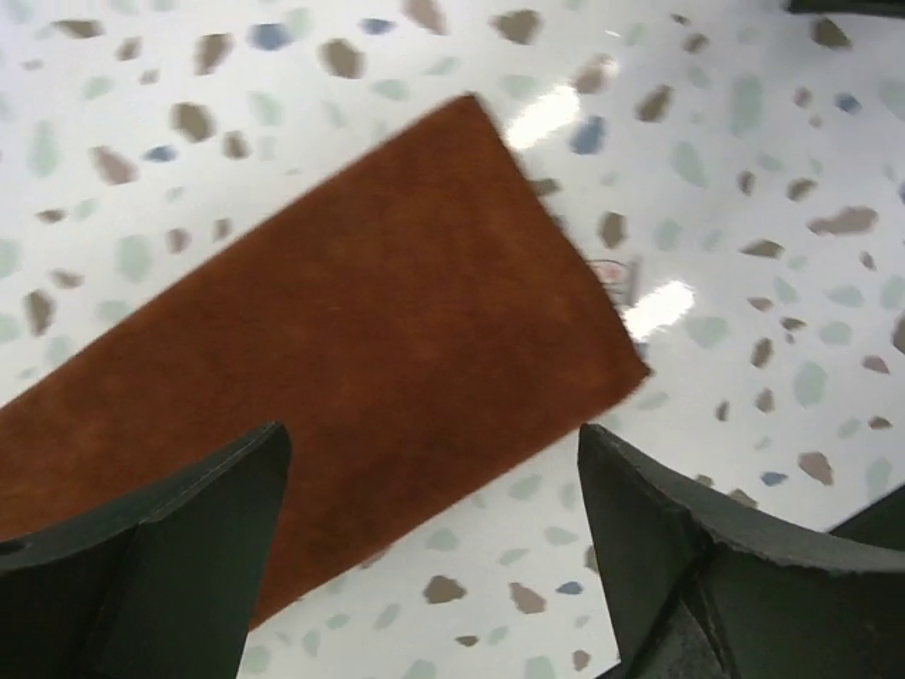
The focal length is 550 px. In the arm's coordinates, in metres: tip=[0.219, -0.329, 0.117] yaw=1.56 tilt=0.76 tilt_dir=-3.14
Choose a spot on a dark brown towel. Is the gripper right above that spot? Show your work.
Dark brown towel: at (410, 317)
Where the gripper would land: (443, 381)
Offset right in the image ≈ -0.014 m
Offset up in the image ≈ 0.029 m
Image right, in the arm's axes = (cos(yaw), sin(yaw)) = (cos(1.56), sin(1.56)) = (0.011, 1.000)
Image up, in the arm's axes = (-sin(yaw), cos(yaw)) = (-1.000, 0.011)
Move = offset right × image right + offset up × image up = -0.014 × (0.011, 1.000) + 0.029 × (-1.000, 0.011) = (-0.029, -0.014) m
New position = tip + move = (0.219, -0.329) + (-0.029, -0.014) = (0.190, -0.343) m
Length of the move = √((-0.029)² + (-0.014)²) = 0.032 m
Lined up (within 0.02 m)? 0.032 ≥ 0.02, so no
